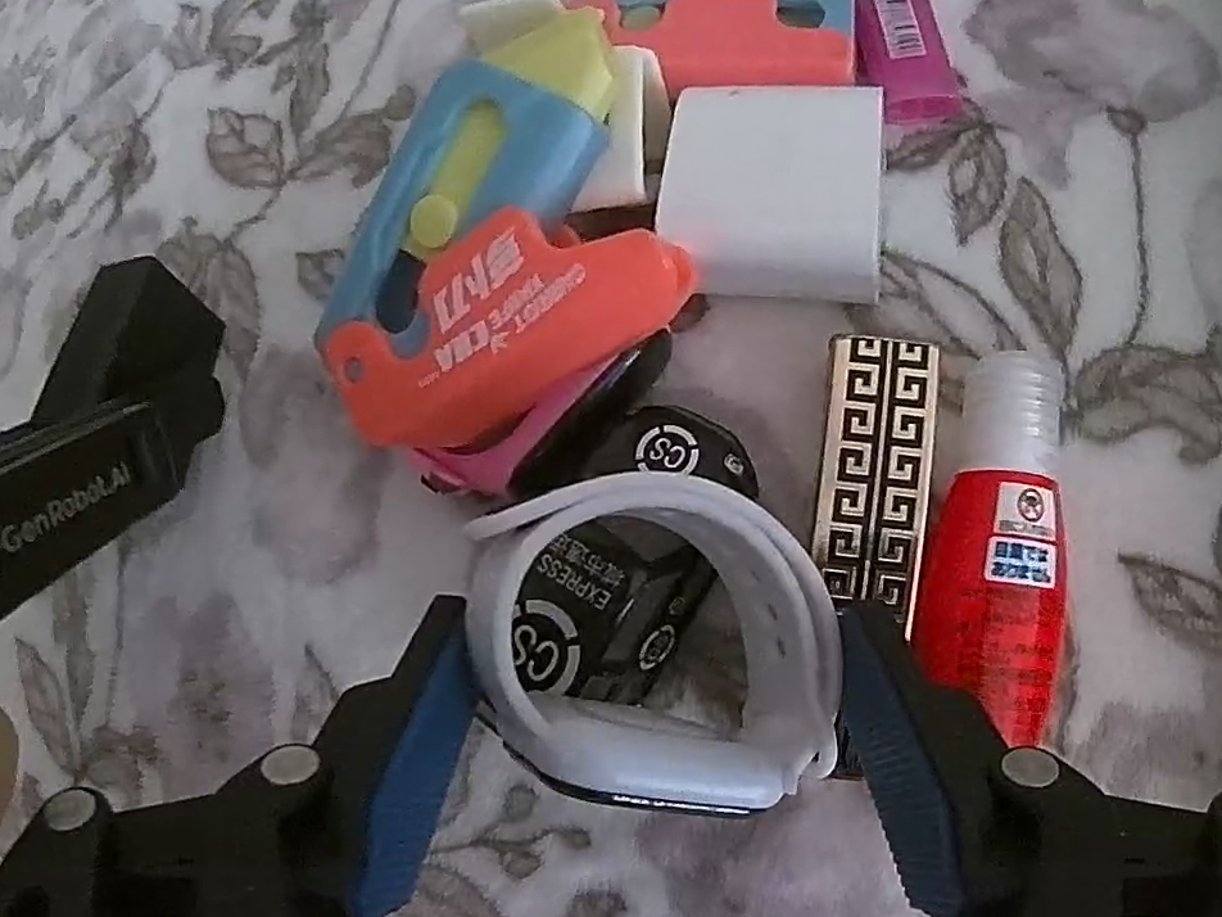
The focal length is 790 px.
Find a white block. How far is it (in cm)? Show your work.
Location: (768, 193)
Edge pixels: (660, 192), (880, 196)
Size in the image = √((880 - 660)² + (196 - 192)²) = 220 px
Physical size ≈ 4.2 cm
Depth = focal length · physical size / size in the image = 790 · 4.2 / 220 = 15.1 cm
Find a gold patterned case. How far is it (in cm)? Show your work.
Location: (876, 448)
Edge pixels: (820, 474), (928, 485)
Size in the image = √((928 - 820)² + (485 - 474)²) = 109 px
Physical size ≈ 2.0 cm
Depth = focal length · physical size / size in the image = 790 · 2.0 / 109 = 14.5 cm
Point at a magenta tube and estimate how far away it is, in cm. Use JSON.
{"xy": [904, 59], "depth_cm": 16.1}
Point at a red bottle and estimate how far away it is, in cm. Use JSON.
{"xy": [990, 610], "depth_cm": 12.0}
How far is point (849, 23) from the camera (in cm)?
15.8
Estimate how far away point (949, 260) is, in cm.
15.8
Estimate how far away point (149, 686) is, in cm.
18.3
